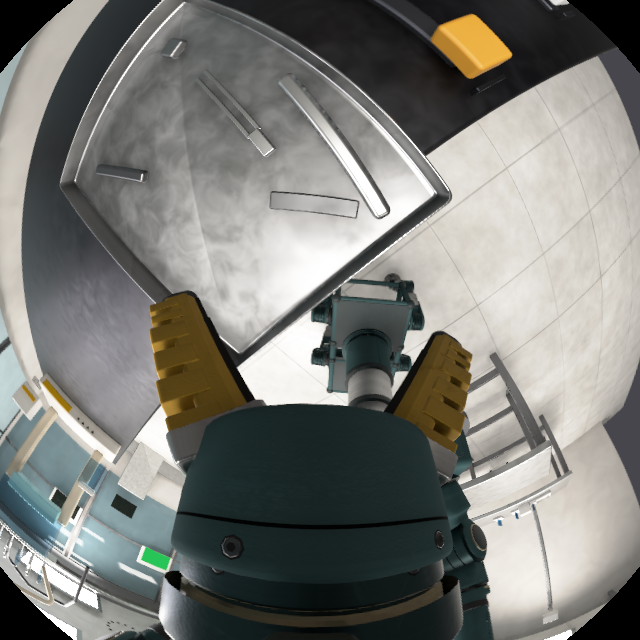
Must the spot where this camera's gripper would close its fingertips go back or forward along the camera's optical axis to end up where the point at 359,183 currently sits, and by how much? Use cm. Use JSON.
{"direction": "forward", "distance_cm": 19.0}

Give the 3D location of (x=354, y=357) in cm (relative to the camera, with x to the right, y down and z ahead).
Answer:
(11.5, 12.5, 80.0)

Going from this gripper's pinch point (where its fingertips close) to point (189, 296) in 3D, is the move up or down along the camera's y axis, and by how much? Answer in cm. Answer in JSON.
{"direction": "up", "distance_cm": 1.8}

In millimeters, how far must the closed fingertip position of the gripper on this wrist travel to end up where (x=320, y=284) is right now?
312

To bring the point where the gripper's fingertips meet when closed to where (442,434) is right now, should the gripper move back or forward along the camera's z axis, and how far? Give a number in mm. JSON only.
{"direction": "back", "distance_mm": 52}

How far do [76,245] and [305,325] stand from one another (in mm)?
1265

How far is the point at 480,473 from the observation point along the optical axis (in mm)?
2556

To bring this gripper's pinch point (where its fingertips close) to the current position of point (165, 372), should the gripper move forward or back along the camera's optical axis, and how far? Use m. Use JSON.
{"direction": "back", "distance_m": 0.055}

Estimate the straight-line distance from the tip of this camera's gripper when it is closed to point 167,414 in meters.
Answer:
0.077

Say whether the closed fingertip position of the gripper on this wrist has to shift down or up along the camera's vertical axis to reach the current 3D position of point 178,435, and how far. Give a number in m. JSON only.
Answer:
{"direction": "down", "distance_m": 0.019}

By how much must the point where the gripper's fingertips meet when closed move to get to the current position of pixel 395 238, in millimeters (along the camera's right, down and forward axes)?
(110, -124, 205)

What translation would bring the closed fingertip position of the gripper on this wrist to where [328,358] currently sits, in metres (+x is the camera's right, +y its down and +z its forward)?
(0.037, 0.149, 0.869)

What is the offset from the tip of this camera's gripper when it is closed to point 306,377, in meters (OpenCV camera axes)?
(-0.096, 0.411, 1.620)

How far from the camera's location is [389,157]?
29.8 centimetres

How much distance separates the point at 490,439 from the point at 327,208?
2.981m

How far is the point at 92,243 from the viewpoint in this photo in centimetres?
42.3

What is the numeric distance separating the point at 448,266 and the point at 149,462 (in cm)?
519.6

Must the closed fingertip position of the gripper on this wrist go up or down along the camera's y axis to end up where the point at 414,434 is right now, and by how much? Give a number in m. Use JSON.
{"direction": "down", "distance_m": 0.017}

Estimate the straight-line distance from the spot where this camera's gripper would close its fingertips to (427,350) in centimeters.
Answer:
5.3

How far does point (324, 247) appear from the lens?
38.6cm
